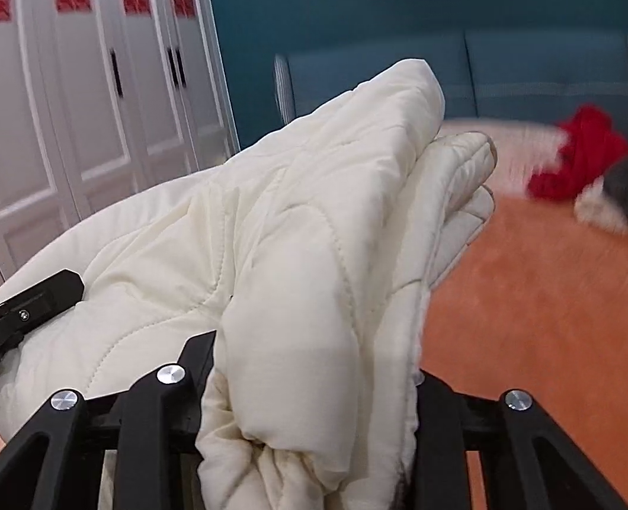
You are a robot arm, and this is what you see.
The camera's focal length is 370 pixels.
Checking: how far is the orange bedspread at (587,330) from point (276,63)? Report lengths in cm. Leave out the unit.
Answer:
185.5
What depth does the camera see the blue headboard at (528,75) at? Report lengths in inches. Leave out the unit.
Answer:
48.5
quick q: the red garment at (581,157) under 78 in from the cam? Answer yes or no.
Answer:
yes
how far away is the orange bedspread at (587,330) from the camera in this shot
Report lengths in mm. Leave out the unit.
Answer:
511
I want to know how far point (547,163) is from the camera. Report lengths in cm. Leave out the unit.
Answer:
101.6
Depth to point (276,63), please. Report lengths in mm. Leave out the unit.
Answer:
1771
